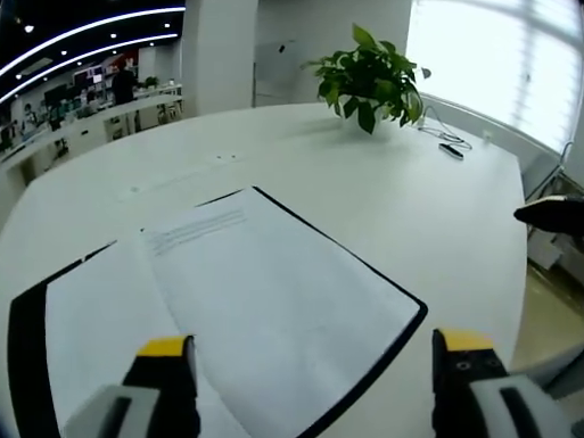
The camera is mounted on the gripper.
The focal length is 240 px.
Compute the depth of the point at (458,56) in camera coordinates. 137.0 centimetres
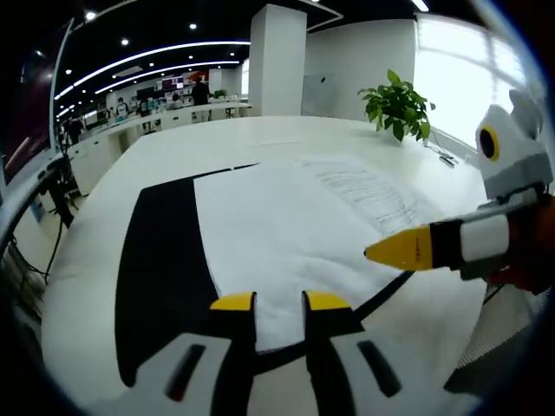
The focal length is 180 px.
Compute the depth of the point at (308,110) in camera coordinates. 328.7 centimetres
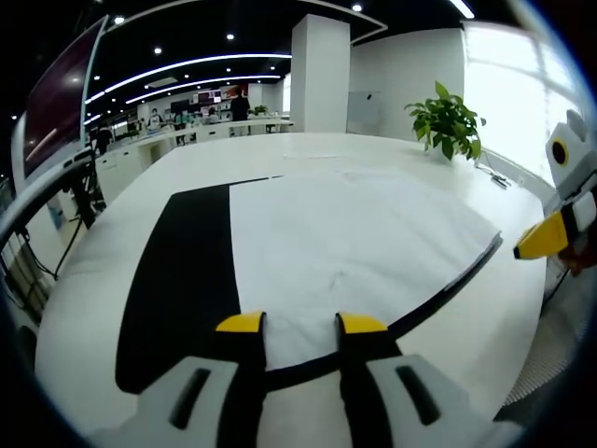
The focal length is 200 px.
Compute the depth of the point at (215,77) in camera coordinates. 453.7 centimetres
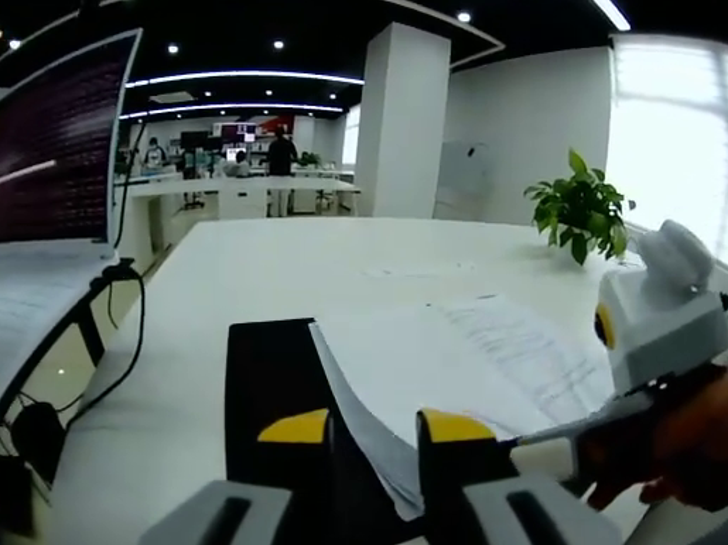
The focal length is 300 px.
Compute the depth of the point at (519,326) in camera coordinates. 41.2 centimetres
